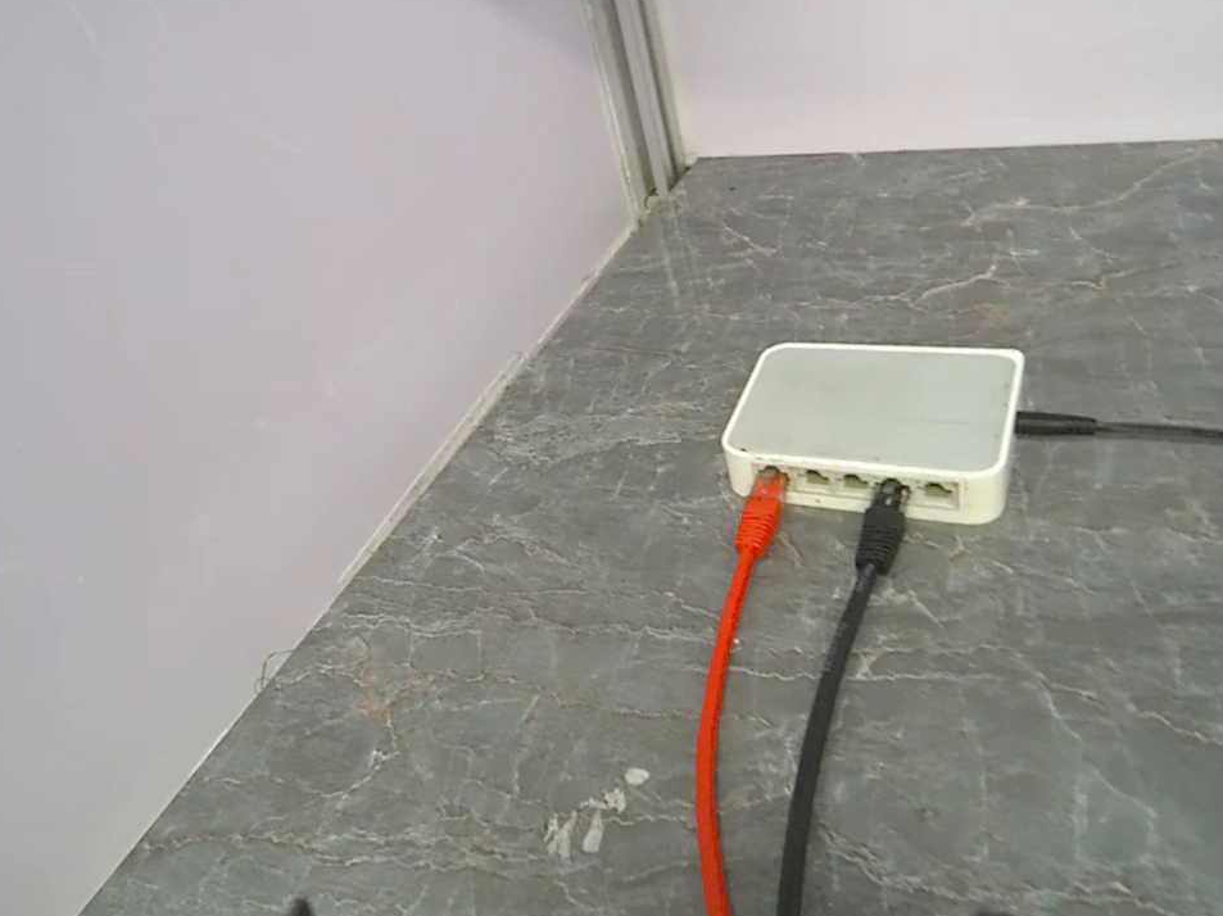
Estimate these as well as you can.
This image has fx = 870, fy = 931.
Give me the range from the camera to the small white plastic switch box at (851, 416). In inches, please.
13.1
